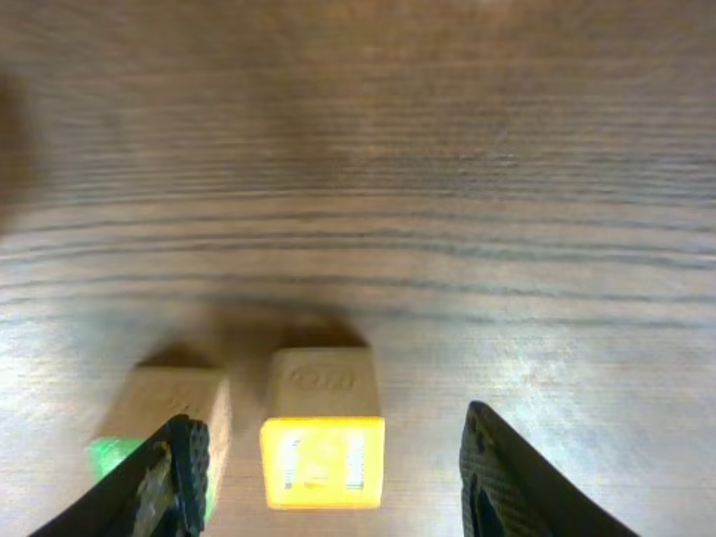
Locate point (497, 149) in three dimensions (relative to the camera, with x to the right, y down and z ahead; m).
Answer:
(0.035, -0.030, 0.127)

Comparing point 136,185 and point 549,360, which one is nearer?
point 136,185

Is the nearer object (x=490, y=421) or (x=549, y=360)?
(x=490, y=421)

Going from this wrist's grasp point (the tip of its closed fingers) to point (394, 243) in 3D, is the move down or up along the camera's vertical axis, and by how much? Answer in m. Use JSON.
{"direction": "up", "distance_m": 0.041}

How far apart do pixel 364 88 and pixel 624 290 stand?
0.10m

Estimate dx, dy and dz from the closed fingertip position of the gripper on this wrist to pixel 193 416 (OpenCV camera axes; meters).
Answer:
(-0.038, 0.008, 0.039)

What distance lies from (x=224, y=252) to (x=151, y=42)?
0.06m

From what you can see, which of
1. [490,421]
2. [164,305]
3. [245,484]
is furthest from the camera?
[245,484]

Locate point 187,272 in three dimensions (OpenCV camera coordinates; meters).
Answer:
(-0.050, 0.001, 0.137)

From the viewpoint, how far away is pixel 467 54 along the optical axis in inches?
4.58

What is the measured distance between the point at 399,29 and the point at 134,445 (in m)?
0.12

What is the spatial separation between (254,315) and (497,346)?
0.07 m

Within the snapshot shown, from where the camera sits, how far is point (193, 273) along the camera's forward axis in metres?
0.14

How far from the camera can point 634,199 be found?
5.30 inches

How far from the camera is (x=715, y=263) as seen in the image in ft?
0.47

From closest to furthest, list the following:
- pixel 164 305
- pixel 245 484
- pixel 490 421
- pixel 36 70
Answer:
pixel 490 421 < pixel 36 70 < pixel 164 305 < pixel 245 484

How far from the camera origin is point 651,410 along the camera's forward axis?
0.17 meters

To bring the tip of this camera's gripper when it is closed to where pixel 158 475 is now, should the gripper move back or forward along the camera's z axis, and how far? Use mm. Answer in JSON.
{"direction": "back", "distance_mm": 23}

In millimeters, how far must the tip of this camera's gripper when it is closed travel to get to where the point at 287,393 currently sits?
36

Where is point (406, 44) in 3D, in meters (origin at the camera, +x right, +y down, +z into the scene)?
(0.011, -0.053, 0.115)

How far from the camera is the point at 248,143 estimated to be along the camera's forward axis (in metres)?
0.12

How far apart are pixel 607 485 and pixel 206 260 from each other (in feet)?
0.54

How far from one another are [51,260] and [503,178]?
128 millimetres

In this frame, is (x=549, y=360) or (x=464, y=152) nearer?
(x=464, y=152)

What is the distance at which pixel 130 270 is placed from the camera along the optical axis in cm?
13.5

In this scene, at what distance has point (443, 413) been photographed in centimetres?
16.5

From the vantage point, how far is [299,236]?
0.13 meters
